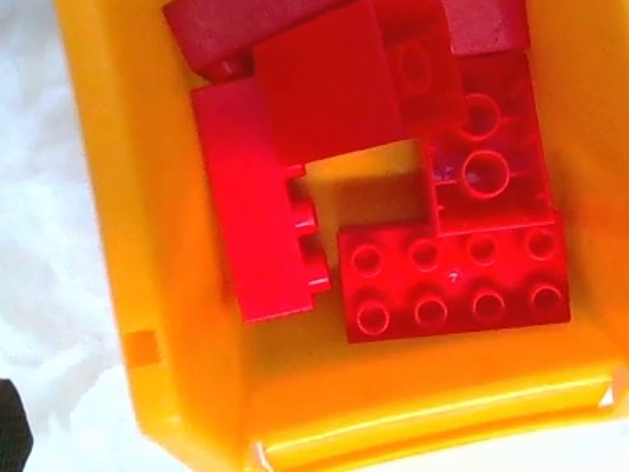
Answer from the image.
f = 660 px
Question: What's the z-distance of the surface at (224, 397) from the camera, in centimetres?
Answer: approximately 16.6 centimetres

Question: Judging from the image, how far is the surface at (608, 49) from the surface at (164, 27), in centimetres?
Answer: approximately 10.9 centimetres

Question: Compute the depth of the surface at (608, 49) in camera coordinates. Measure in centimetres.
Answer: approximately 13.8 centimetres

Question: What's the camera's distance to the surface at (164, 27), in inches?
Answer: approximately 6.6 inches

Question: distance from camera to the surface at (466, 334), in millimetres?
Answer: approximately 190 millimetres

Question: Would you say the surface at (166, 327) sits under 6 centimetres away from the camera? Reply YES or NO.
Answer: NO

